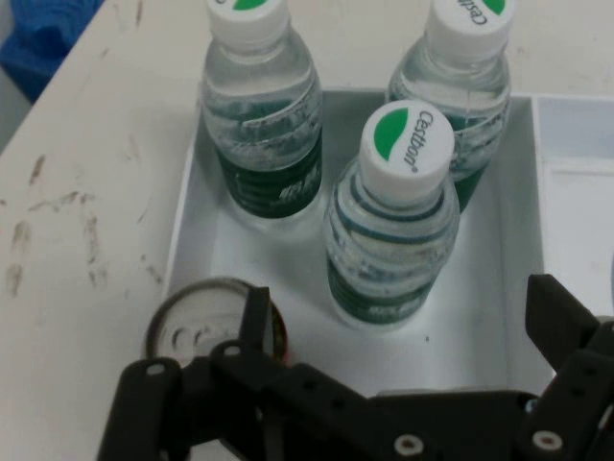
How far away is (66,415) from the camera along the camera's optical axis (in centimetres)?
34.7

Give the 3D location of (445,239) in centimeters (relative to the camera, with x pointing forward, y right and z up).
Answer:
(23.6, 5.6, -0.4)

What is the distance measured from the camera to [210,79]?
0.260 meters

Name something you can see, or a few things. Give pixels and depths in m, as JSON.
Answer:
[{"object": "can", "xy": [206, 331], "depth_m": 0.246}]

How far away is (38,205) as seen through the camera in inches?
15.86

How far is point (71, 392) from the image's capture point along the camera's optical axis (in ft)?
1.156

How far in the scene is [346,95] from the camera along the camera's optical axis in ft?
1.097

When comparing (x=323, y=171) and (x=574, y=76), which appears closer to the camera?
(x=323, y=171)

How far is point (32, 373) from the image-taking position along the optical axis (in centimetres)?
35.8

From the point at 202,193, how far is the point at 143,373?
0.747 feet

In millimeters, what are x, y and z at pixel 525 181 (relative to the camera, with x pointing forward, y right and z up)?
(328, 122, 27)

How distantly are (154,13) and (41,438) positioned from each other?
0.321 metres

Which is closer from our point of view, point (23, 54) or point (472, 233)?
point (472, 233)

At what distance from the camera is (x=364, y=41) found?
449mm

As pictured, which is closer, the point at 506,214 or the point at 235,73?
the point at 235,73

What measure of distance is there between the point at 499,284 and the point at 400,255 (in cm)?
15.4

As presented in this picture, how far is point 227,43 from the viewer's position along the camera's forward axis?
23.2 cm

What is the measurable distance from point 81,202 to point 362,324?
0.213 metres
